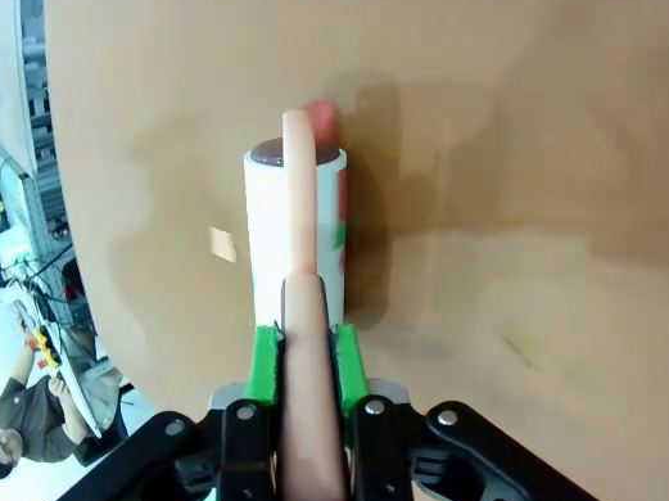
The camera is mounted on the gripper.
Point column 602, row 356 has a depth from the camera of 16.4cm.
Point column 379, row 427 has a depth from the camera of 10.1cm.
Point column 390, row 89 has a depth from the camera of 19.0cm.
